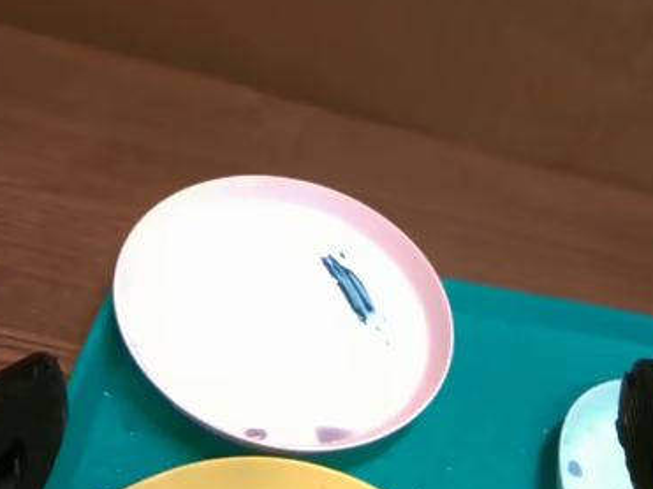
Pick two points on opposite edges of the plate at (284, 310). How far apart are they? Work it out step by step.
Actual size ≈ 17.9 cm
Opposite edges: (117, 313), (449, 313)
Size in pixels = 449 - 117 = 332 px
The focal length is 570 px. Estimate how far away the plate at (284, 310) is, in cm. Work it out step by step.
Depth = focal length * actual size / size in pixels = 570 * 17.9 / 332 = 30.7 cm
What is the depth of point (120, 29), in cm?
59.8
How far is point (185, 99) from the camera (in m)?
0.54
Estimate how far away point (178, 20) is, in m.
0.59
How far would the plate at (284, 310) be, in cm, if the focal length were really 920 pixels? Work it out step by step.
Depth = focal length * actual size / size in pixels = 920 * 17.9 / 332 = 49.6 cm
